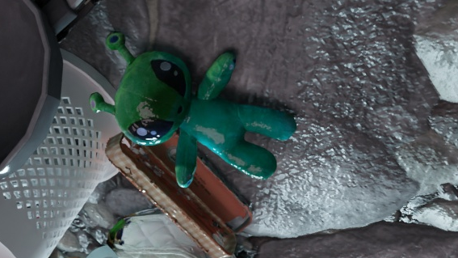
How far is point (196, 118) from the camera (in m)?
0.652
